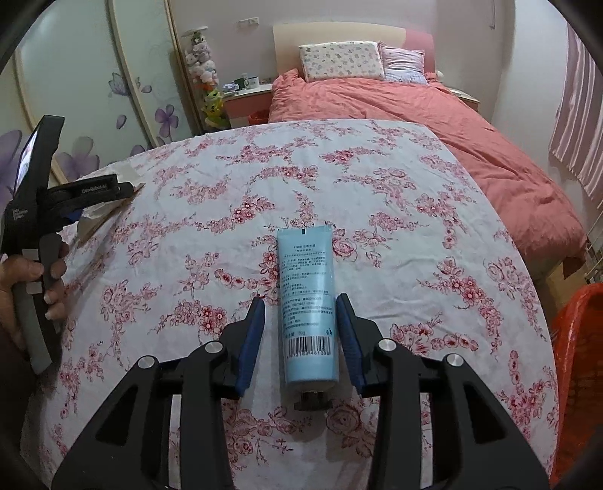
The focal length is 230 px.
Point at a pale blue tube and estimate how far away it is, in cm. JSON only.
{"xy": [311, 348], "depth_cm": 10.0}
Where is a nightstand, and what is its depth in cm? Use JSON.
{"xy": [241, 104], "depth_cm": 162.6}
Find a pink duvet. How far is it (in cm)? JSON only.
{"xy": [461, 131], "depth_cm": 87.0}
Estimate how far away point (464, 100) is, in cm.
148.7
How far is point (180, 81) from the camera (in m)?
1.531
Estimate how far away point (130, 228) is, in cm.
19.4
